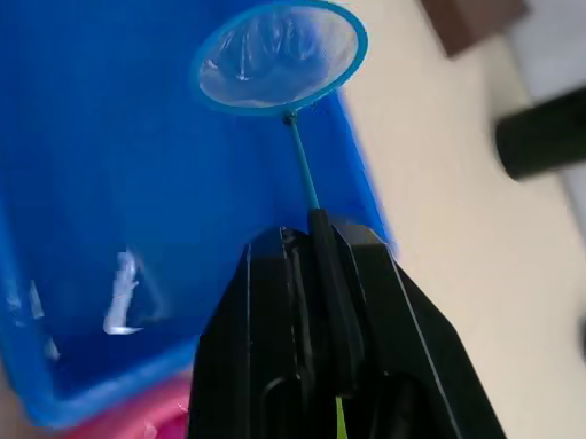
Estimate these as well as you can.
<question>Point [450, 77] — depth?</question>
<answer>47.3 cm</answer>
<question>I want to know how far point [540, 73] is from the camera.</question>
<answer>59.1 cm</answer>
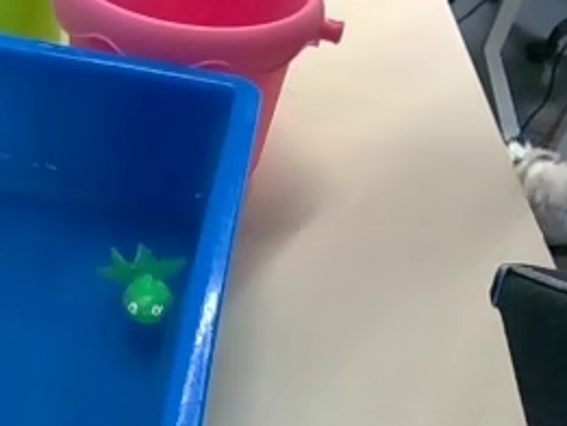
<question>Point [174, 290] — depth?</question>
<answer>32.3 cm</answer>
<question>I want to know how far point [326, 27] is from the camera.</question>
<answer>37.5 cm</answer>
